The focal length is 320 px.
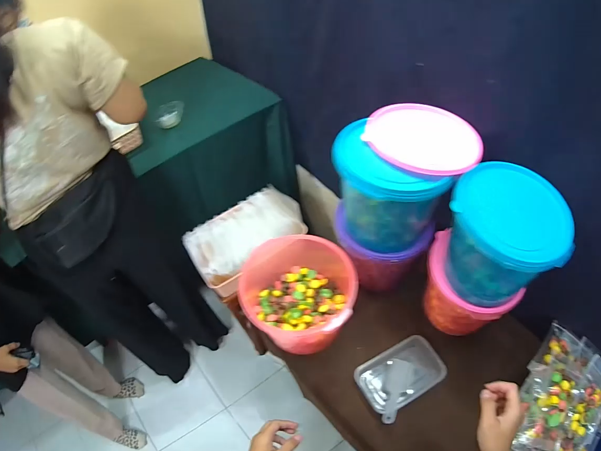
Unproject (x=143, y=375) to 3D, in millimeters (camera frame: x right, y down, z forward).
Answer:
(-734, 680, 1234)

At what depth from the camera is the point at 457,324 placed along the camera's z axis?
578 millimetres

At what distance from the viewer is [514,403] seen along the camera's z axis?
28.4 centimetres

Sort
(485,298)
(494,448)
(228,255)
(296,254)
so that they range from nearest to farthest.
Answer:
(494,448) → (485,298) → (296,254) → (228,255)

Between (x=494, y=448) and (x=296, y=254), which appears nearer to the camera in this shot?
(x=494, y=448)

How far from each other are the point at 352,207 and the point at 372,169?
93 mm

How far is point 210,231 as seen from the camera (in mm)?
922

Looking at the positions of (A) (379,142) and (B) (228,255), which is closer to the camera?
(A) (379,142)

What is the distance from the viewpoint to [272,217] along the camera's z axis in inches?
35.44

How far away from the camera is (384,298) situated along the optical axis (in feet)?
2.32

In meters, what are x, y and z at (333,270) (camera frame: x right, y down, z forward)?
(0.075, 0.104, 0.732)

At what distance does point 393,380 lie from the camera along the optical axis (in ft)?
1.87

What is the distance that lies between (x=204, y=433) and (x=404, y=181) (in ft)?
3.90

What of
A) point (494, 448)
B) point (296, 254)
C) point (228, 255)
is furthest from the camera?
point (228, 255)

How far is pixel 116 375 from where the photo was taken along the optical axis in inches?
47.87

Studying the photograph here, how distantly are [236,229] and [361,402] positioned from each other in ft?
1.86

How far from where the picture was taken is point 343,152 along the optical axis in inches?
20.51

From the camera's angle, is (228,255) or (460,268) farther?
(228,255)

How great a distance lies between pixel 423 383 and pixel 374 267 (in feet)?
0.89

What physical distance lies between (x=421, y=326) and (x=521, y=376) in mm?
264

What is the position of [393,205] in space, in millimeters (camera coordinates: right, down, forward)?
(155, -33, 521)

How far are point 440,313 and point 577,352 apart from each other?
33.7 cm

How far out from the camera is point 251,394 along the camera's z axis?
1.14m
